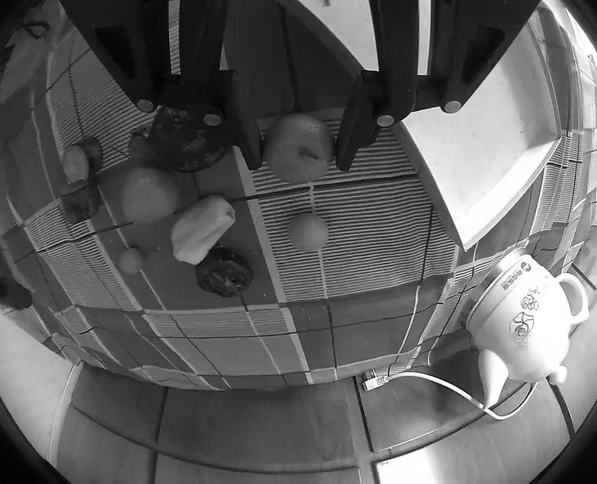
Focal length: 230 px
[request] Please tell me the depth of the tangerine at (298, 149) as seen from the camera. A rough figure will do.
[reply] 11 cm
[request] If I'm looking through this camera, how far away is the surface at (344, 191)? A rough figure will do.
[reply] 15 cm
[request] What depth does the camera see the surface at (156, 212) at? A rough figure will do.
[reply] 12 cm
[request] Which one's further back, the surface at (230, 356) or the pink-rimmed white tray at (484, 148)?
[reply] the surface at (230, 356)
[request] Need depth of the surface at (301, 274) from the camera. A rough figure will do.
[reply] 19 cm
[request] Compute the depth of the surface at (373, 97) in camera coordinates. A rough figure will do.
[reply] 7 cm
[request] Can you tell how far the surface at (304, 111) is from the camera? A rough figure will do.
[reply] 13 cm
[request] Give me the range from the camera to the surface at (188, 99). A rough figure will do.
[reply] 6 cm
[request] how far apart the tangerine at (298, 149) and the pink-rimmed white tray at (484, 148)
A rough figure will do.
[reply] 16 cm
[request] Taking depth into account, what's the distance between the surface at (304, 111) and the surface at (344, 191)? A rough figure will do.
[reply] 6 cm
